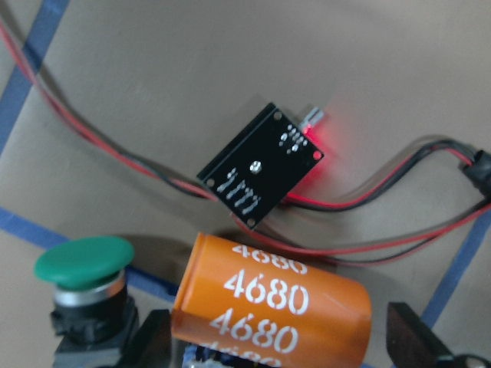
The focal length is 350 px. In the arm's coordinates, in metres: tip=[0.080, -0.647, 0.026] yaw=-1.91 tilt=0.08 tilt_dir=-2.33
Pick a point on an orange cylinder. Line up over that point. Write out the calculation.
Orange cylinder: at (253, 304)
Where the gripper would land: (275, 312)
Offset right in the picture ≈ -0.011 m
Offset up in the picture ≈ 0.014 m
Picture right, in the arm's axes = (cos(yaw), sin(yaw)) = (cos(-1.91), sin(-1.91)) = (-0.333, -0.943)
Picture up, in the arm's axes = (-sin(yaw), cos(yaw)) = (0.943, -0.333)
Move = offset right * picture right + offset up * picture up = -0.011 * (-0.333, -0.943) + 0.014 * (0.943, -0.333) = (0.017, 0.006) m
New position = tip + move = (0.080, -0.647) + (0.017, 0.006) = (0.097, -0.641) m
Length of the move = sqrt(0.017^2 + 0.006^2) = 0.018 m
Lined up to begin with (within 0.02 m)? 0.018 < 0.02, so yes
